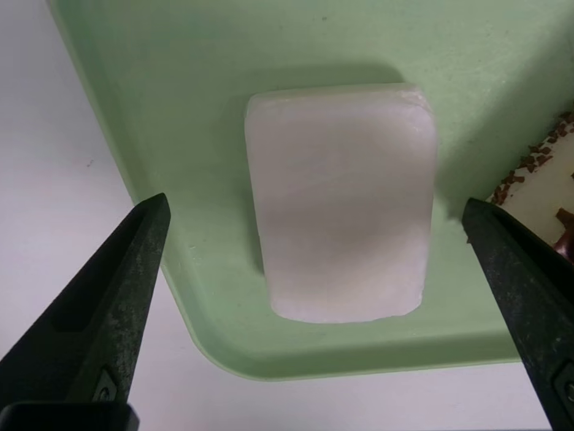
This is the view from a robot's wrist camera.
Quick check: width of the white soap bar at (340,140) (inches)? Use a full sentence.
The white soap bar at (340,140) has a width of 2.3 in.
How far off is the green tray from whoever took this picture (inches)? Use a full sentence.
The camera sees the green tray at a depth of 5.0 in.
